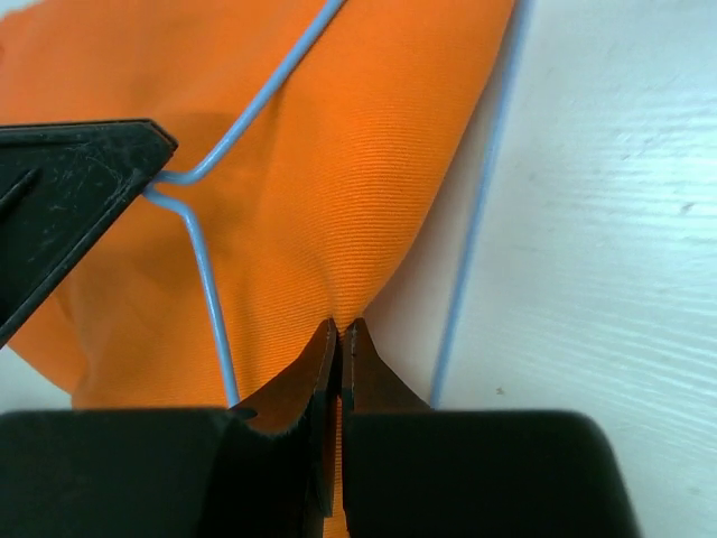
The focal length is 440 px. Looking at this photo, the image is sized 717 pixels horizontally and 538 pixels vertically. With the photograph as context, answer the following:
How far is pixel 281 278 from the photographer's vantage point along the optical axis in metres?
0.165

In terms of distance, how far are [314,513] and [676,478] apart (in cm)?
13.4

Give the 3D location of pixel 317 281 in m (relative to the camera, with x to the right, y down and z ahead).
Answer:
(-0.015, 0.003, 0.154)

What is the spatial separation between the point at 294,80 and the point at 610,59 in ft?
0.391

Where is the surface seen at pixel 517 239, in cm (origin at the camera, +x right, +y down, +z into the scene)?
(6.1, -1.3, 17.3)

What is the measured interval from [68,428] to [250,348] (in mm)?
141

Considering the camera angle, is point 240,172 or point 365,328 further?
point 240,172

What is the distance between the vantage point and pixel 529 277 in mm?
169

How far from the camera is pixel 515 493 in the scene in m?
0.030

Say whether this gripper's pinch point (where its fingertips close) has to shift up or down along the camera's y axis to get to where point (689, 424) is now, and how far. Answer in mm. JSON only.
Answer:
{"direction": "down", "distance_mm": 29}

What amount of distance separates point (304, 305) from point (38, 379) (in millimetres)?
315

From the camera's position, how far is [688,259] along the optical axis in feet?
0.470

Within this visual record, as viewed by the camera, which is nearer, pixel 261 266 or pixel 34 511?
pixel 34 511

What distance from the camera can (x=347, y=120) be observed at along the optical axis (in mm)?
156

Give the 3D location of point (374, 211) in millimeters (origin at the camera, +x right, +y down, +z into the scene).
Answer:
(5, -20, 149)

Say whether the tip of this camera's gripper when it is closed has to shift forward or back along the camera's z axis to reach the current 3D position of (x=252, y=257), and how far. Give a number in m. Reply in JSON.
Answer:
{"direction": "forward", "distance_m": 0.026}

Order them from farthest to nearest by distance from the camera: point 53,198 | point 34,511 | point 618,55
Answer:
point 618,55, point 53,198, point 34,511

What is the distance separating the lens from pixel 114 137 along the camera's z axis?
0.136 metres

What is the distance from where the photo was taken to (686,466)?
13.8cm

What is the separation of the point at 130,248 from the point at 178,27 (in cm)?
12.1

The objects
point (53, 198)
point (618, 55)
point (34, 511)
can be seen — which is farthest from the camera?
point (618, 55)

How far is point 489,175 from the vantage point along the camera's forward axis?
0.181 metres

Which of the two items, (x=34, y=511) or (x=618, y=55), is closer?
(x=34, y=511)

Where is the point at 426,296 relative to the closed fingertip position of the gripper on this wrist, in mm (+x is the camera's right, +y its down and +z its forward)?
(33, -9, 40)

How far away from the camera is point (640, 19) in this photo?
0.517 feet

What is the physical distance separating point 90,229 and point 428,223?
0.416 feet

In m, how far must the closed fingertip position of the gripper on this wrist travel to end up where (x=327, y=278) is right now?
0.018
